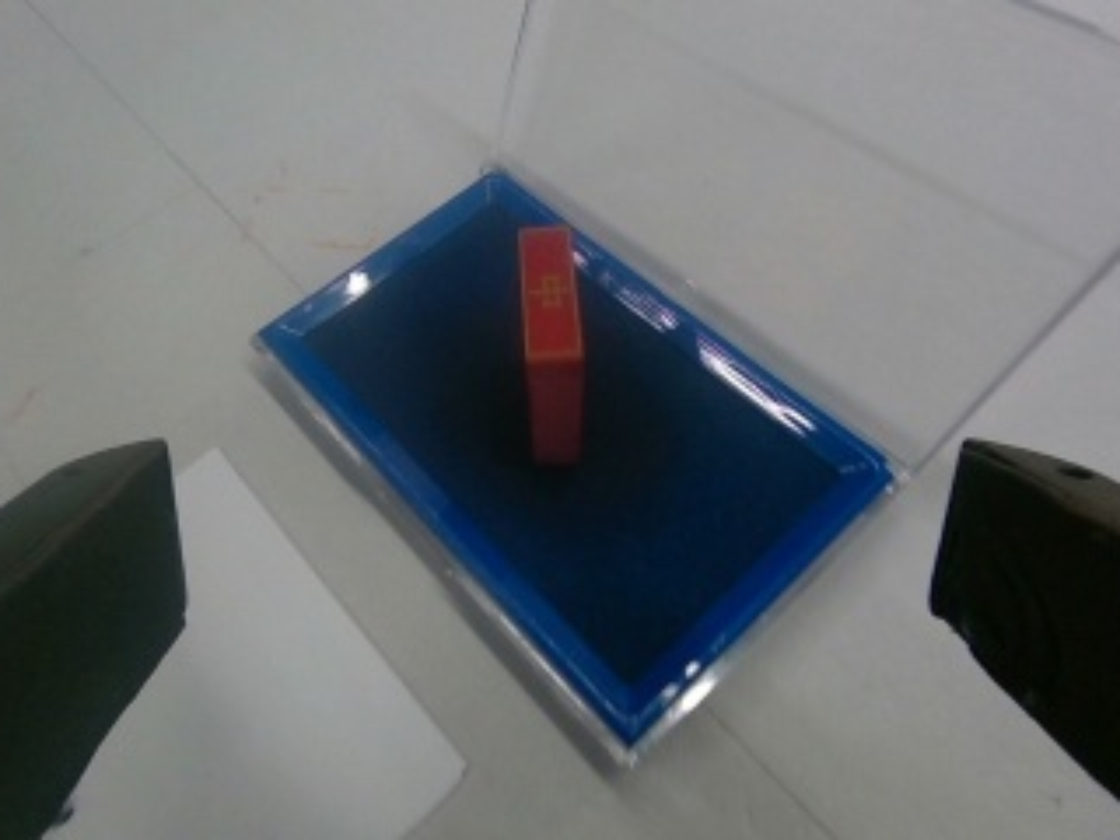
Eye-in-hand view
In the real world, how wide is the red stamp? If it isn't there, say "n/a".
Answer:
The red stamp has a width of 1.1 centimetres.
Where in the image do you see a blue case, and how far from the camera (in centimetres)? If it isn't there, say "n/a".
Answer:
(722, 526), 16.1 centimetres
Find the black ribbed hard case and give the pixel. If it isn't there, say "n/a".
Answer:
n/a
